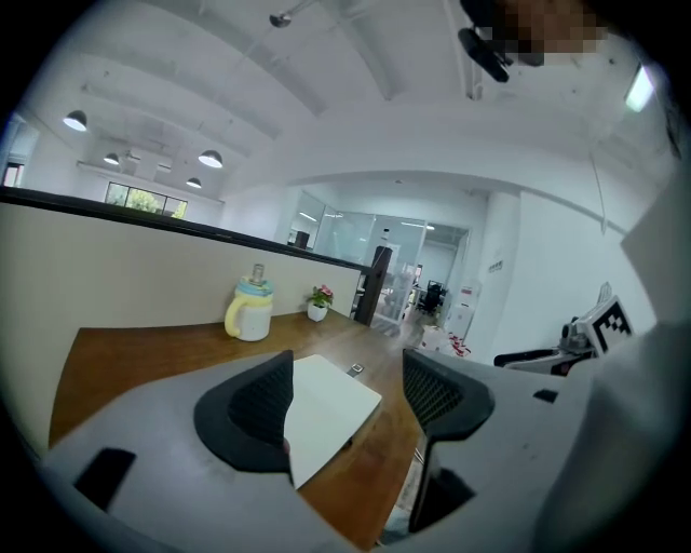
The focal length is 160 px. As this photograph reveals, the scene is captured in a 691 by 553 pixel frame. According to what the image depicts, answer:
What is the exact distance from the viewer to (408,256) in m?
3.429

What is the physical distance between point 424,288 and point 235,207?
572.2 centimetres

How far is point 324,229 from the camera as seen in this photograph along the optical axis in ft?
13.990

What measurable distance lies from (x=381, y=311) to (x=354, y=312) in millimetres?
2267

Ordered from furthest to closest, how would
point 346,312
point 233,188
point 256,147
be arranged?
point 233,188 > point 256,147 > point 346,312

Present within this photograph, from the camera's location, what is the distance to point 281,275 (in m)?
0.602

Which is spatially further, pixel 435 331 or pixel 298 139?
pixel 298 139

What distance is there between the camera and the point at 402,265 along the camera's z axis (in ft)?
11.430

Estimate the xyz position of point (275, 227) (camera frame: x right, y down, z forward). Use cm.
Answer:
(-144.5, -90.4, 297.4)

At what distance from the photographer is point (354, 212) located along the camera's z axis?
4.083 metres

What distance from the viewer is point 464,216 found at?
108.69 inches

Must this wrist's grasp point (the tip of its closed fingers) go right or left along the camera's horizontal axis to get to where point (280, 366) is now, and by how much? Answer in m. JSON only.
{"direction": "left", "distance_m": 0.044}

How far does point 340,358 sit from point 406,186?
386.6 cm

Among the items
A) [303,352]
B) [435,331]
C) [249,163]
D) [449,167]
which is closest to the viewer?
[303,352]

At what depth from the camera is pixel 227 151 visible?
3140mm

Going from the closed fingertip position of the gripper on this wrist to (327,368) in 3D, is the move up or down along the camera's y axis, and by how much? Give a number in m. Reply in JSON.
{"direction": "down", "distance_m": 0.193}

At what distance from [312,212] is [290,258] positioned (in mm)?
3677

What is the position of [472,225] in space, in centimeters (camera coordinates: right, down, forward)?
(241.1, -94.6, 268.5)

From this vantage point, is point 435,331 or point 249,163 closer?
point 435,331

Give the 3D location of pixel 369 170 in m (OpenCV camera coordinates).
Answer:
(0.252, -1.283, 1.816)

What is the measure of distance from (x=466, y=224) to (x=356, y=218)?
2.604m

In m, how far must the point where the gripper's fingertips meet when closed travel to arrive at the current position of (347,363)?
0.400

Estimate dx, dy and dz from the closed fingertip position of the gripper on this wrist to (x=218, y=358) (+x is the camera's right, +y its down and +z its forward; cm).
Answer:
(-31.3, 14.5, 18.4)

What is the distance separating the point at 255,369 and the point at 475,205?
389.4 centimetres

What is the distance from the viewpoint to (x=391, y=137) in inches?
65.87

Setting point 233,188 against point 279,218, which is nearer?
point 279,218

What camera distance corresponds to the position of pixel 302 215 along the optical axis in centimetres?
372.4
